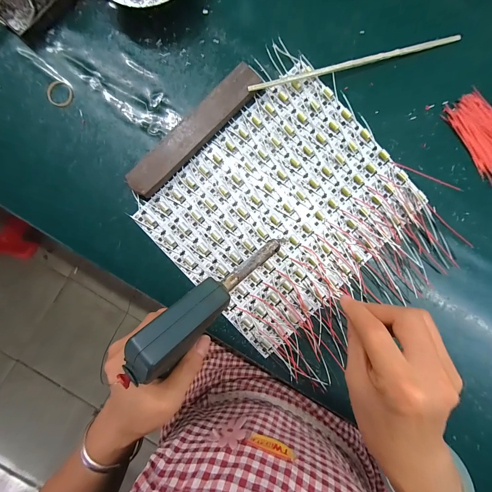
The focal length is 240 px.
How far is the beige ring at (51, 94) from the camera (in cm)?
30.1
